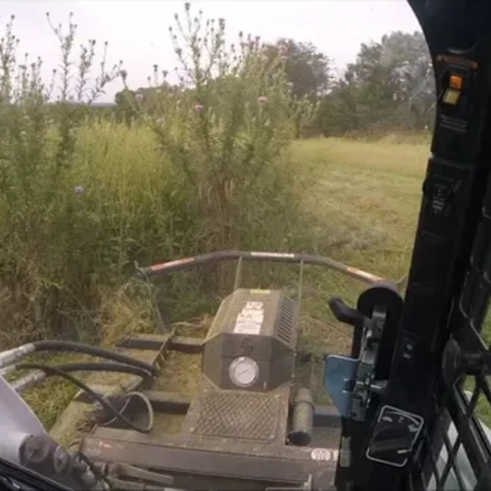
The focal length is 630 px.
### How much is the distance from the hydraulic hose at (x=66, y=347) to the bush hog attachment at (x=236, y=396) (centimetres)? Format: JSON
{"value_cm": 74.3}

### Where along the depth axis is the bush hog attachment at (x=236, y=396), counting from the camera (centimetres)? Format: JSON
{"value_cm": 257.5}

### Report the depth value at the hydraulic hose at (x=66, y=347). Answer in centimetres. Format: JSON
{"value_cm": 262.3}

